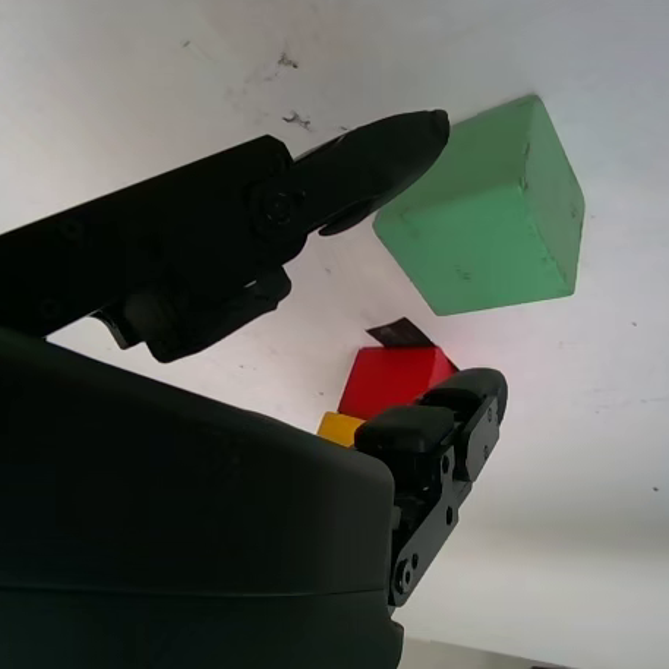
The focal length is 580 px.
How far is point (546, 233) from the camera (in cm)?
16.6
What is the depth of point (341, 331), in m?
0.320
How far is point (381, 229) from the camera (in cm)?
18.1
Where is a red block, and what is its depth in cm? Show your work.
Location: (387, 376)
Edges: (344, 391), (444, 354)
Span in pixels = √((444 - 344)² + (391 - 354)²) = 107 px
Physical span ≈ 5.6 cm
Depth = focal length · physical span / span in pixels = 580 · 5.6 / 107 = 30.4 cm
